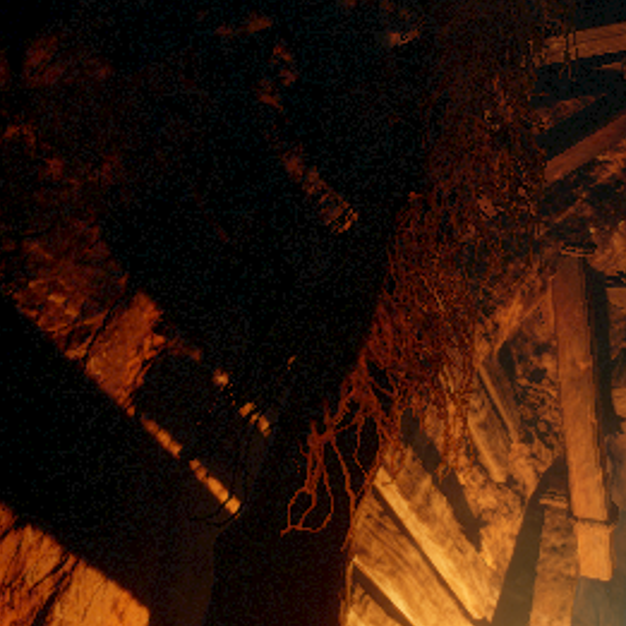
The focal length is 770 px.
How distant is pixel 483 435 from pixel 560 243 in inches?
42.5

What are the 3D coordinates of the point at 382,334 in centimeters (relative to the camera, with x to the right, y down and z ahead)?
(18, 5, 219)

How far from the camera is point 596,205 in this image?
4.19m

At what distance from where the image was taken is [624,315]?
5001 mm

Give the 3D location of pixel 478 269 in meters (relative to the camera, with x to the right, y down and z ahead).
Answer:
(0.82, -0.24, 4.06)

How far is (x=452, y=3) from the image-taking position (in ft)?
10.1

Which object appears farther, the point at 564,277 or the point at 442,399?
the point at 564,277

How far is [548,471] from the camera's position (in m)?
4.91

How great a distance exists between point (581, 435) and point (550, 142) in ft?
5.35

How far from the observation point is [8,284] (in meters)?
1.97

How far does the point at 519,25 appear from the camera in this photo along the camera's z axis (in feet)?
9.35

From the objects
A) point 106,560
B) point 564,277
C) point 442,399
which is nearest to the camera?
point 442,399

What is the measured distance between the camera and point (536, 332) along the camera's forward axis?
4849mm

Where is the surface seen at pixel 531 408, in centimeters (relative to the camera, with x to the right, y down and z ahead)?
(123, 52, 471)

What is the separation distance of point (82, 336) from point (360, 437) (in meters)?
0.85

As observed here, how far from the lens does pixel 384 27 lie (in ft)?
11.5

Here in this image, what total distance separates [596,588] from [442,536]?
13.7 ft

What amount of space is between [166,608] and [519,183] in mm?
1907

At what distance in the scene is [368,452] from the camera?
220 cm

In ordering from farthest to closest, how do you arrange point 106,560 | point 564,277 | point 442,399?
1. point 564,277
2. point 106,560
3. point 442,399

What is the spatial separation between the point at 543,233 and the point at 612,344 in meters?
1.16
